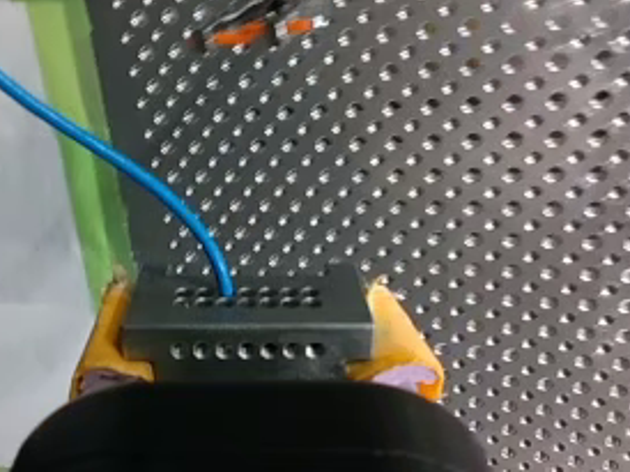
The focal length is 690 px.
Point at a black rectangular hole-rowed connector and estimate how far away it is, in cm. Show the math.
Position in the image: (288, 330)
Opposite edges: (125, 325), (371, 322)
Apparent size = √((371 − 125)² + (325 − 322)²) = 246 px
True size ≈ 3.9 cm
Depth = focal length × true size ÷ apparent size = 690 × 3.9 ÷ 246 = 10.9 cm
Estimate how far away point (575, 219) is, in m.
0.372
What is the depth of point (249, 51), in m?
0.386
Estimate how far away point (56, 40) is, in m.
0.423
